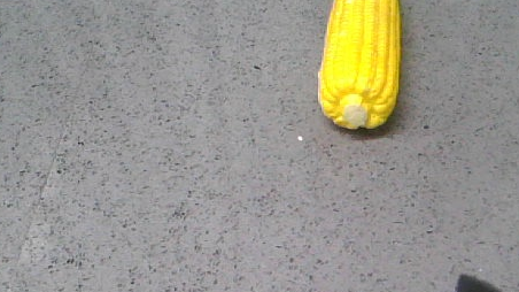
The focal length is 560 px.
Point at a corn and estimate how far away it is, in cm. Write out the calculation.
Location: (361, 63)
Endpoints: (326, 36), (399, 40)
Apparent span = √((399 - 326)² + (40 - 36)²) = 73 px
Physical span ≈ 4.8 cm
Depth = focal length · physical span / apparent span = 560 · 4.8 / 73 = 36.8 cm
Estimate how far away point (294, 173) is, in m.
0.35
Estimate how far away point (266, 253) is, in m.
0.31
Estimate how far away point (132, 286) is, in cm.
30.2
